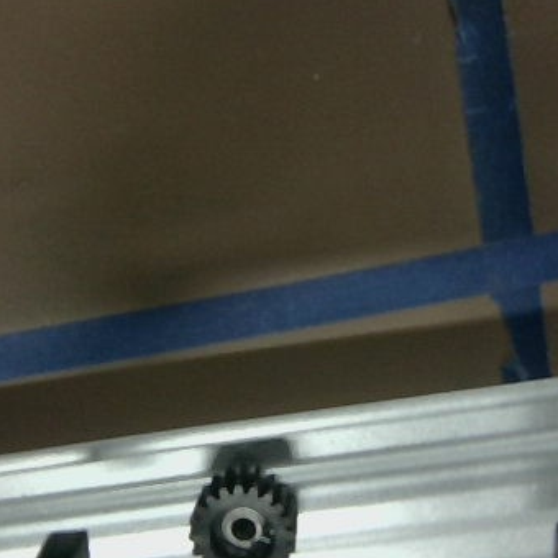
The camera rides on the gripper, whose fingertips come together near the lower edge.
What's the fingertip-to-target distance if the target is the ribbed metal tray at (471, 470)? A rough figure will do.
0.04 m
